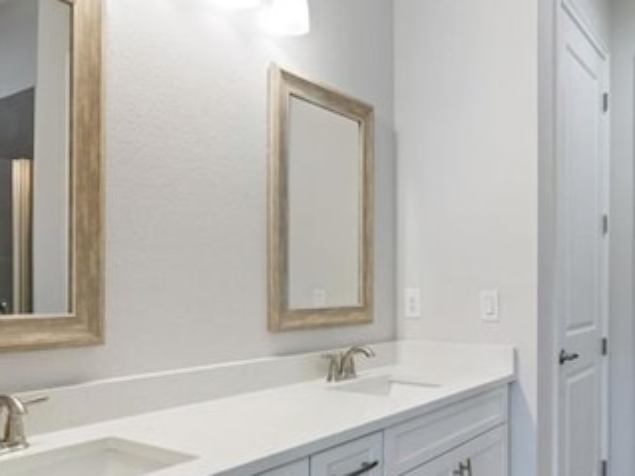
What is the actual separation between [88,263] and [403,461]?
0.94 m

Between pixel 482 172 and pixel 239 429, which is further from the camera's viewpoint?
pixel 482 172

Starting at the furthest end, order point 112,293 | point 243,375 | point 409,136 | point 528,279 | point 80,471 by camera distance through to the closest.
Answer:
point 409,136 → point 528,279 → point 243,375 → point 112,293 → point 80,471

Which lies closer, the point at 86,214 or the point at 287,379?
the point at 86,214

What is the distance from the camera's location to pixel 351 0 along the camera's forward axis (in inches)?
93.8

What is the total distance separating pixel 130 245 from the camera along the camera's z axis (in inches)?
61.0

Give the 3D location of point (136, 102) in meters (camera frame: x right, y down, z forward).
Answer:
(-0.46, -0.34, 1.60)

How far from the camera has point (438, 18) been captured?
2.49 metres

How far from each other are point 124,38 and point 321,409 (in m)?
1.09

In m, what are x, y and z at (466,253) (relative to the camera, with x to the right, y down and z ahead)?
(0.60, 0.07, 2.31)

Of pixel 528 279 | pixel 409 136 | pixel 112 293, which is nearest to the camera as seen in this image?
pixel 112 293

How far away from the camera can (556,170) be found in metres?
2.35

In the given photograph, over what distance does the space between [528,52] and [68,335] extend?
184 centimetres

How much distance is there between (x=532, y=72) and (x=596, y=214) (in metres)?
0.98

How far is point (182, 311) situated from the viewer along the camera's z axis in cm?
165

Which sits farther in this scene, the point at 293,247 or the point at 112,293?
the point at 293,247

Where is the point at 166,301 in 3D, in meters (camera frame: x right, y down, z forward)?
(-0.41, 0.18, 1.61)

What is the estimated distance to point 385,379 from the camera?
214 cm

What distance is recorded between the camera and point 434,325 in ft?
7.78

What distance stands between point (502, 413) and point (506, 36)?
1.42 m

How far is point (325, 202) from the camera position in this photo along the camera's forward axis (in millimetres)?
2187

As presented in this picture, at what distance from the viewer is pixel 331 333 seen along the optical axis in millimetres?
2171

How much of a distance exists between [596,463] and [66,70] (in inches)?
110
